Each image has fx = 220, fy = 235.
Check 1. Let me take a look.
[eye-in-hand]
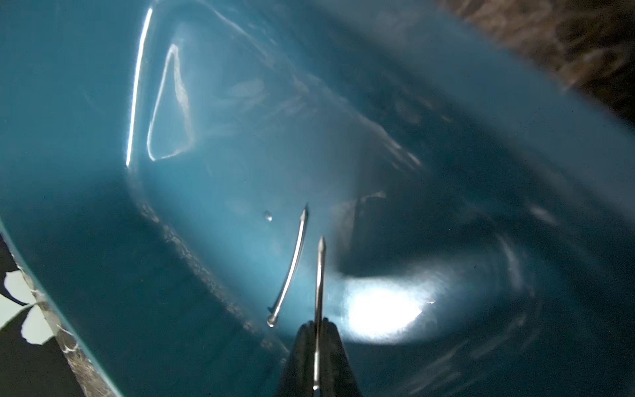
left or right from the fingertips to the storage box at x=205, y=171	left
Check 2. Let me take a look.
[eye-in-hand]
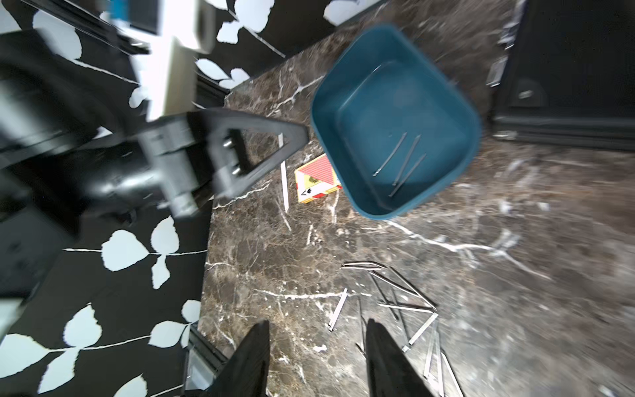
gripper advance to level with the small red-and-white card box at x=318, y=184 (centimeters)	31.7
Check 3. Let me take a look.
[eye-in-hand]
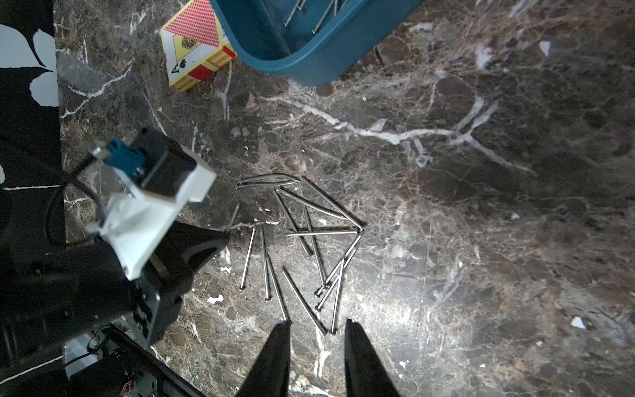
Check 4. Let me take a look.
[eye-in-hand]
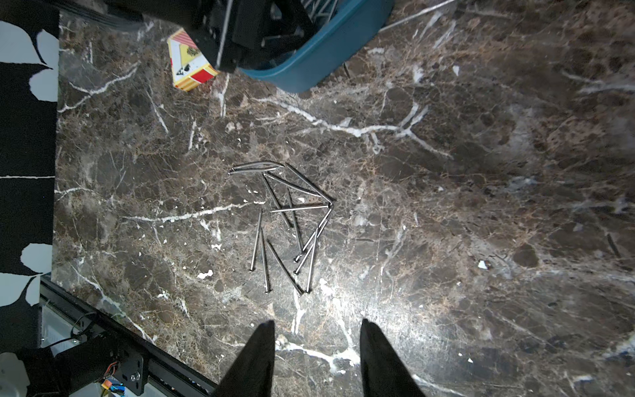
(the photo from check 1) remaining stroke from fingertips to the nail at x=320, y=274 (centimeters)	2.5
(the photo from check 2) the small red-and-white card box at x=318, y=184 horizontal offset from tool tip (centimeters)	0.4 right
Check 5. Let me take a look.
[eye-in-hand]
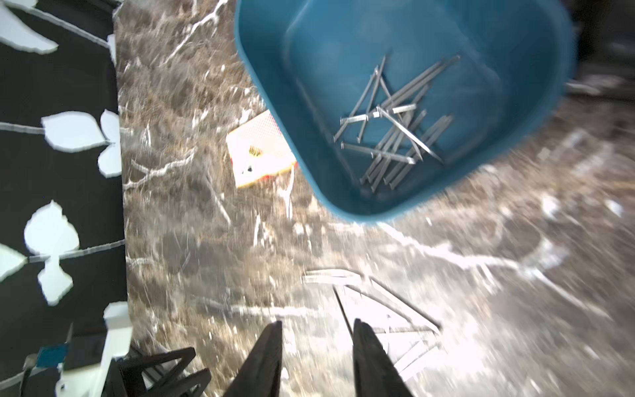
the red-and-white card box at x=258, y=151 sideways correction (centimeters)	7.2 left
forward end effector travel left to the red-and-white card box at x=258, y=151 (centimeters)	21.1
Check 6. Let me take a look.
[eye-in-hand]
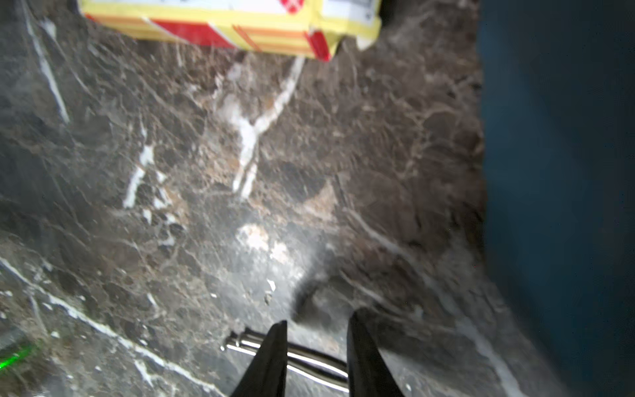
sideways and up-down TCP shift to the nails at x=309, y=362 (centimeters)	0.3 left; 2.3 down
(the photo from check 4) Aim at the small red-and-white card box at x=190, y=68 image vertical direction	up
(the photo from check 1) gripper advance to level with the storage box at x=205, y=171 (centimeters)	6.1
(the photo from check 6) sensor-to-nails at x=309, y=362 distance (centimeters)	10.7
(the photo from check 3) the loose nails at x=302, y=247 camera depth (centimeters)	22.0
